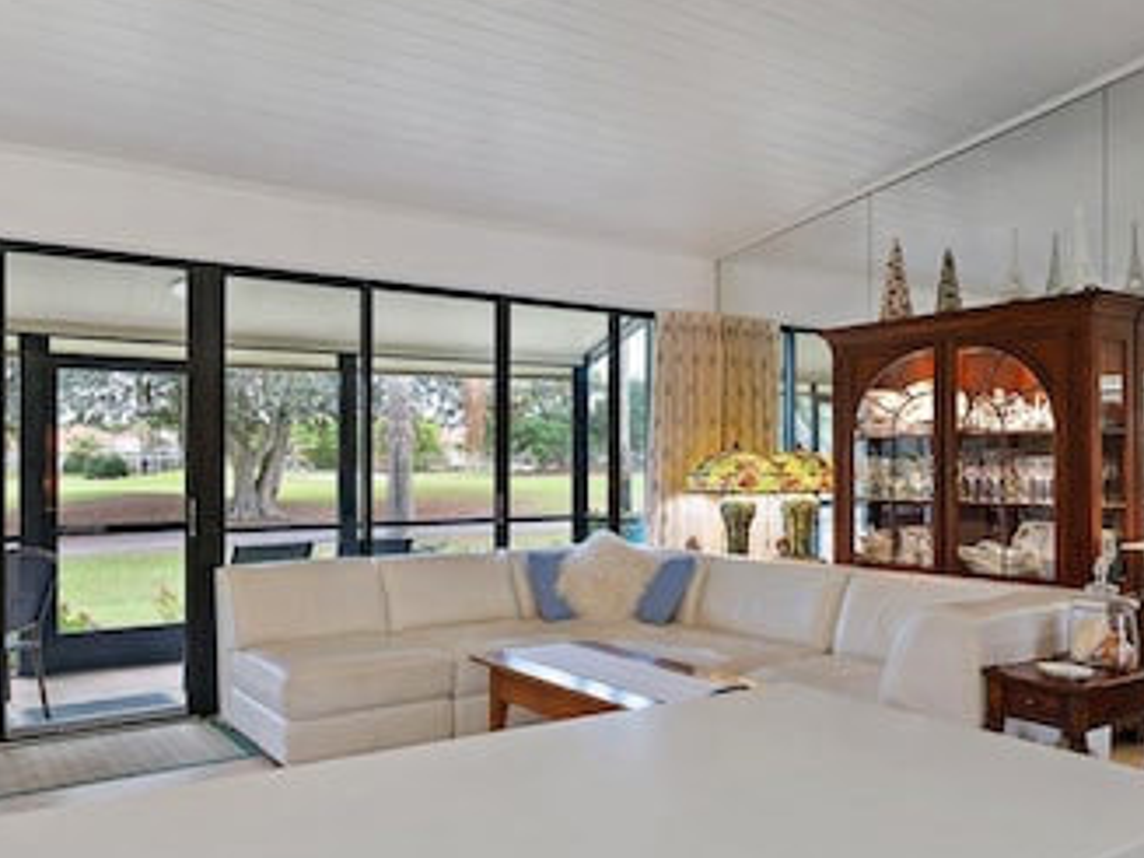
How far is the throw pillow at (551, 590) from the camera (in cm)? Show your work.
Endpoints: (545, 549), (554, 622)
Physical size ≈ 37.5 cm
Size in the image = sqrt((554 - 545)^2 + (622 - 549)^2) = 74 px
Focal length ≈ 990 px
Distance from the camera = focal length * physical size / size in the image = 990 * 37.5 / 74 = 501.7 cm
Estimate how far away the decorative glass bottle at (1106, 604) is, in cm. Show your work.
Endpoints: (1108, 551), (1108, 667)
Physical size ≈ 38.4 cm
Size in the image = 667 - 551 = 116 px
Distance from the camera = focal length * physical size / size in the image = 990 * 38.4 / 116 = 327.7 cm
